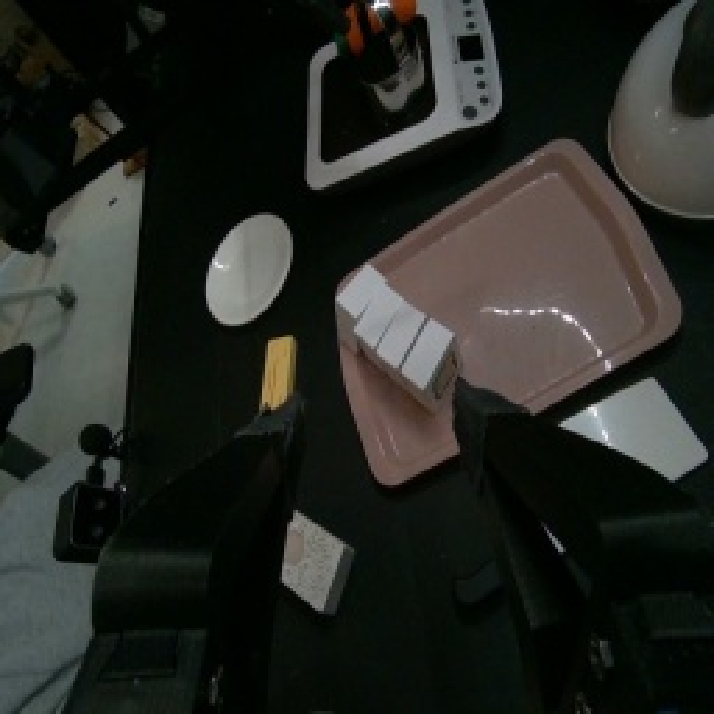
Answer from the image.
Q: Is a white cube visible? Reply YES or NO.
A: YES
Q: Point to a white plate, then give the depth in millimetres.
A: (249, 266), 462 mm
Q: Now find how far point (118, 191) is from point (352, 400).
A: 1687 mm
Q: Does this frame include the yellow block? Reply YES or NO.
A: YES
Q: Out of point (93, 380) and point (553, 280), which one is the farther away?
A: Point (93, 380)
